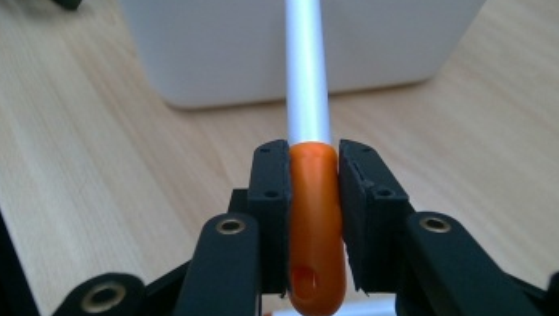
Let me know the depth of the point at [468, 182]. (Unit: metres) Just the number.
0.247

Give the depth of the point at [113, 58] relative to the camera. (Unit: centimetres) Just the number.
28.7

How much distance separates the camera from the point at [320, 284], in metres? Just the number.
0.084

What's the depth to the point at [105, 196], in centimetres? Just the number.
22.1

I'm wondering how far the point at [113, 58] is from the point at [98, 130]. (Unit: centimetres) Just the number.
7.6

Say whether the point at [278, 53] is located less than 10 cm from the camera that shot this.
no

